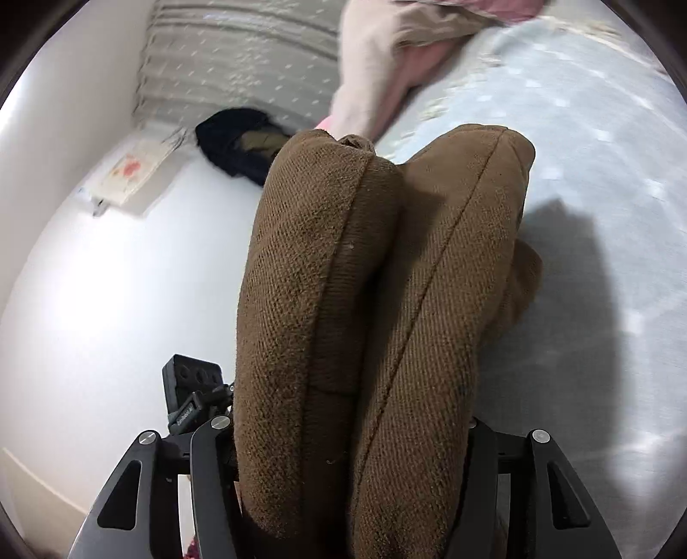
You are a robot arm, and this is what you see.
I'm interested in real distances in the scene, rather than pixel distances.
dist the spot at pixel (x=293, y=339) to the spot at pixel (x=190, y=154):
2650 millimetres.
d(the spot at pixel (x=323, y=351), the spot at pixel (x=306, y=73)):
2118 millimetres.
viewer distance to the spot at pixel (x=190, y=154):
1855 millimetres.
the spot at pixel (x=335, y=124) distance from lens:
714 millimetres.
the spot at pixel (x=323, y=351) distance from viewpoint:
67 millimetres.
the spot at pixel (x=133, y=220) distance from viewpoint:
1430 millimetres.
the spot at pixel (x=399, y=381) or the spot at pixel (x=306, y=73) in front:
The spot at pixel (x=399, y=381).
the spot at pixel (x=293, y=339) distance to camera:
65 millimetres.
